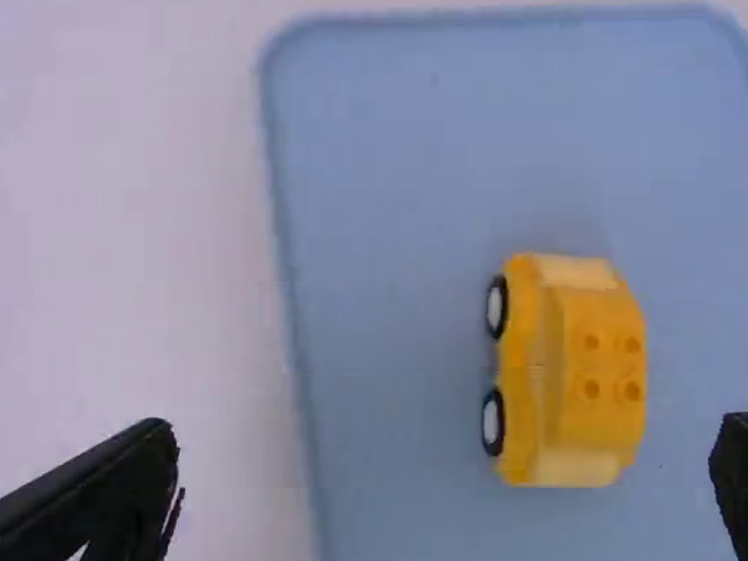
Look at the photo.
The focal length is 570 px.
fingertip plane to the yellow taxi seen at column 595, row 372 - 9.0 centimeters
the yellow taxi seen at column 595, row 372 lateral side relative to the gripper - Right
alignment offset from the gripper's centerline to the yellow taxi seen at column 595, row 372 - Right 5.2 centimeters; down 5.7 centimeters
